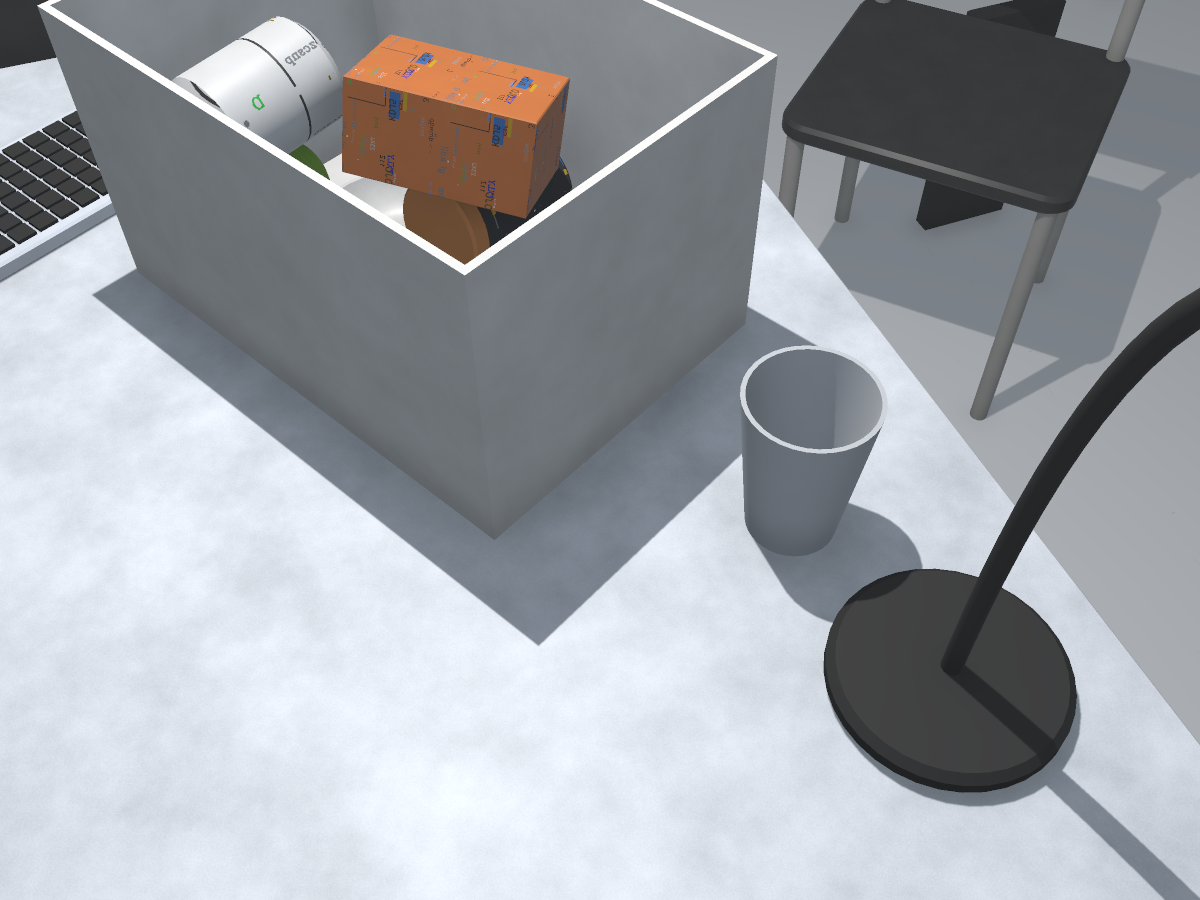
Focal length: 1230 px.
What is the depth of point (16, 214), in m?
0.960
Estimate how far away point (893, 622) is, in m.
0.713
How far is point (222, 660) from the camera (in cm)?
71.8
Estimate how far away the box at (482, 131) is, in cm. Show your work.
Physical span ~ 14.3 cm
Endpoints: (343, 98), (559, 150)
Span in the image = sqrt((559 - 343)**2 + (150 - 98)**2) = 222 px
Distance from the camera = focal length * physical span / span in the image = 1230 * 14.3 / 222 = 79.2 cm
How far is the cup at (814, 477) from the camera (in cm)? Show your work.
Physical span ~ 12.8 cm
Endpoints: (814, 346), (814, 552)
Span in the image = 552 - 346 = 206 px
Distance from the camera = focal length * physical span / span in the image = 1230 * 12.8 / 206 = 76.4 cm
